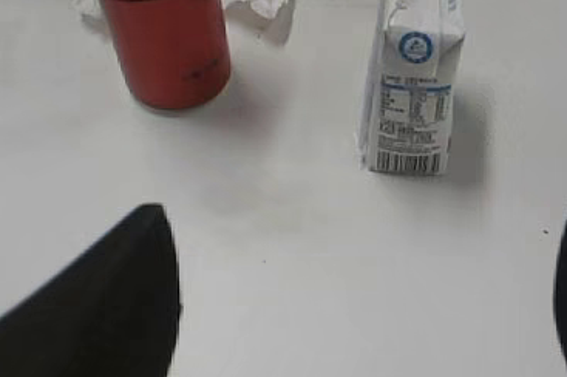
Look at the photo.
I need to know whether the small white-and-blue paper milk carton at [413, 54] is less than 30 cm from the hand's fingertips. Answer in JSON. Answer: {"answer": true}
